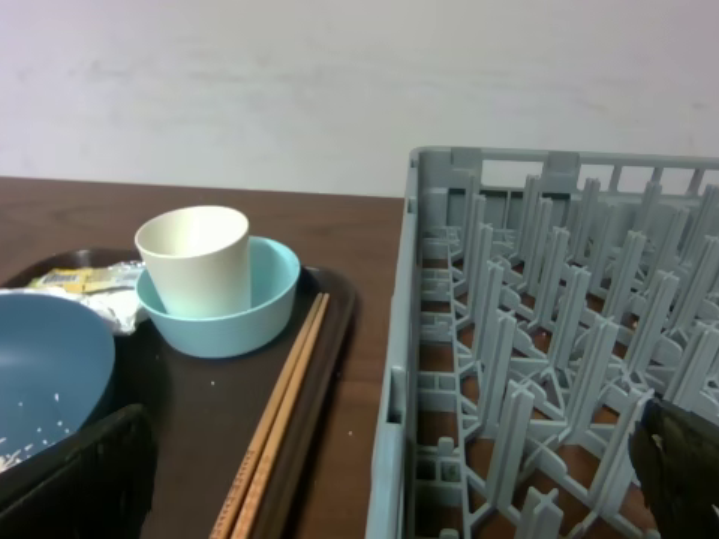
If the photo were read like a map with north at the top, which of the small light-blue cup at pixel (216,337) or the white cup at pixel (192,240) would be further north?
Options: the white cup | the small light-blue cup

the white cup

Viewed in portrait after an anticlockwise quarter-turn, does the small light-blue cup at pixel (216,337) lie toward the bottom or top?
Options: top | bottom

bottom

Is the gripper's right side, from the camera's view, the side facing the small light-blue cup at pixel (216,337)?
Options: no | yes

no

